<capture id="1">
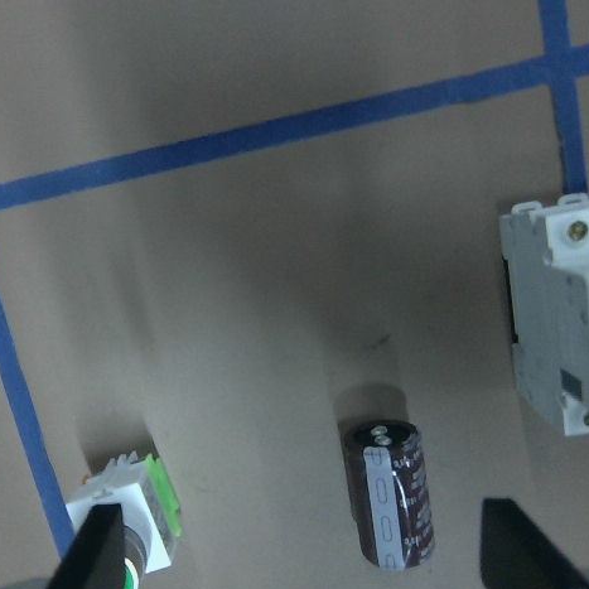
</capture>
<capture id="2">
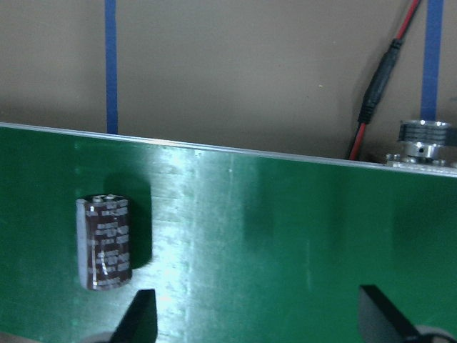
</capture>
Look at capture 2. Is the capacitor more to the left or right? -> left
